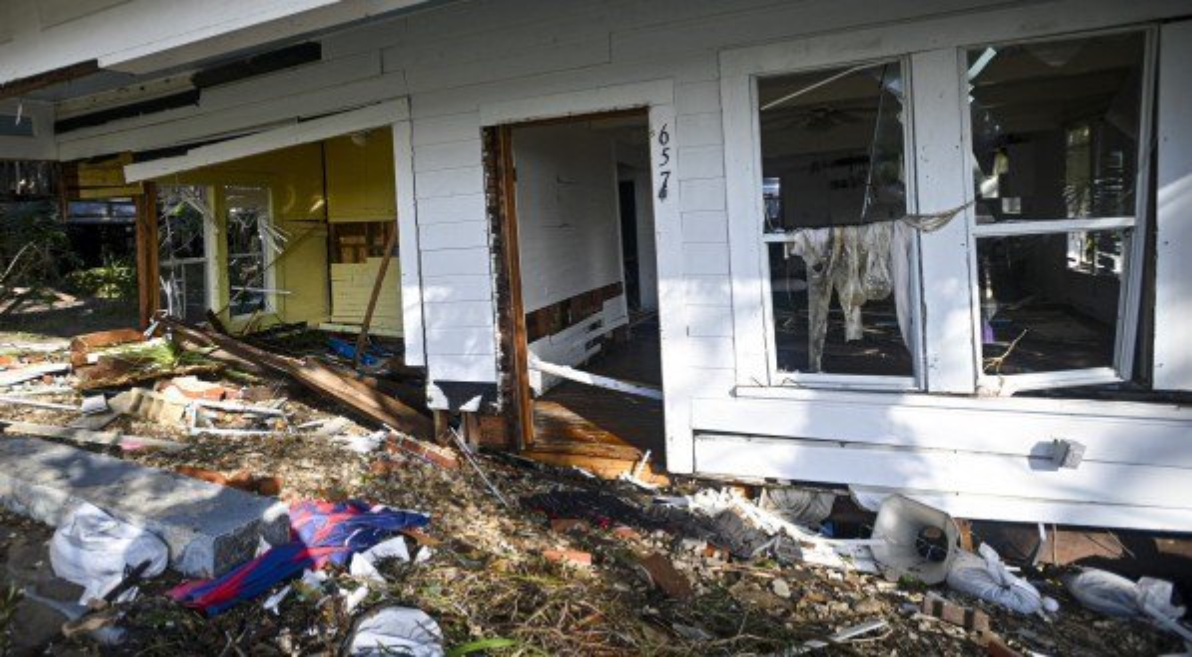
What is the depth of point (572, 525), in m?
4.232
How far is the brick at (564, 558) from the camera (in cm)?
372.9
